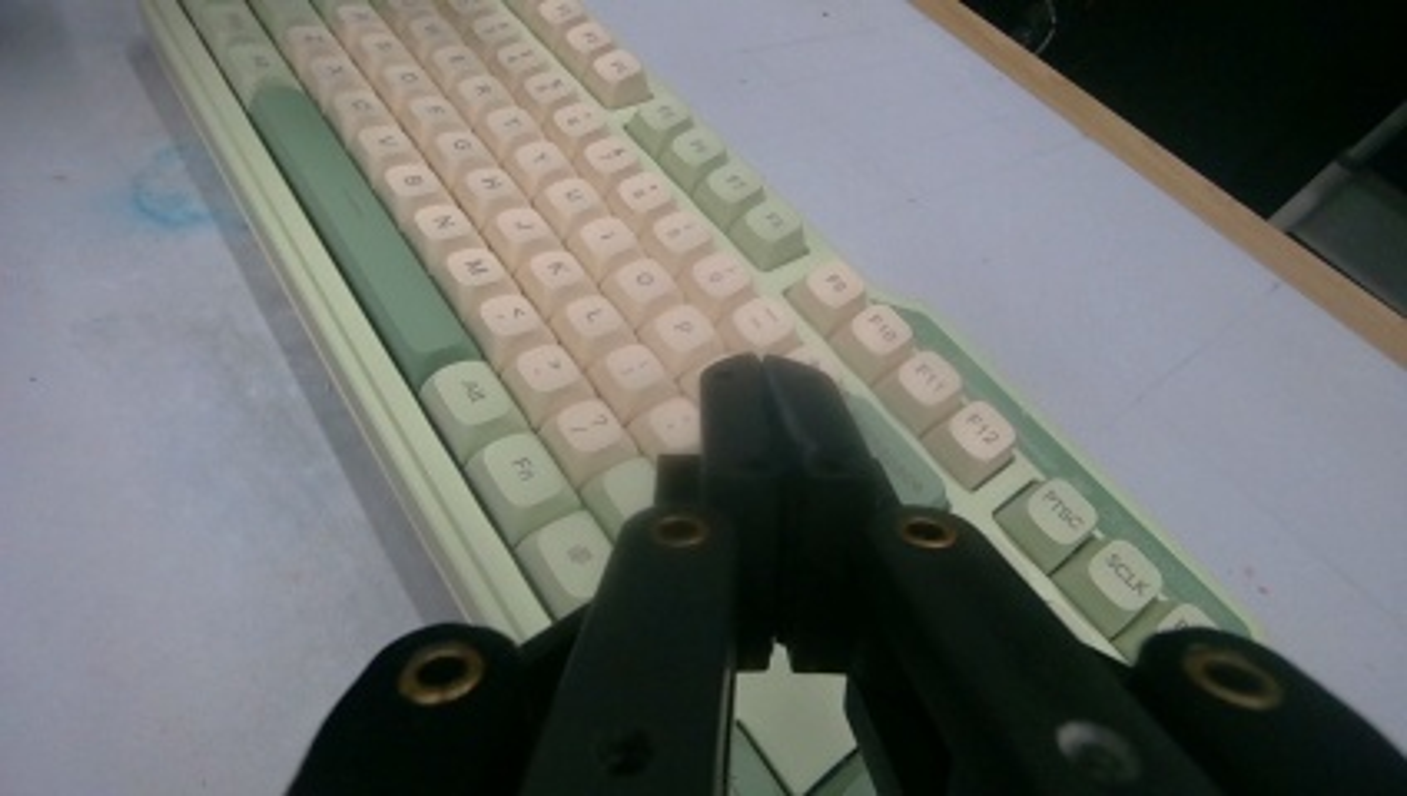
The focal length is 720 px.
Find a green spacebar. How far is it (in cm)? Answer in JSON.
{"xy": [426, 339], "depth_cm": 17.2}
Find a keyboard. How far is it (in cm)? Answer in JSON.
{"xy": [535, 247], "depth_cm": 19.9}
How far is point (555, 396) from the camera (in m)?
0.170
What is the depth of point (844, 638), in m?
0.081
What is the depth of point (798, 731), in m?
0.143
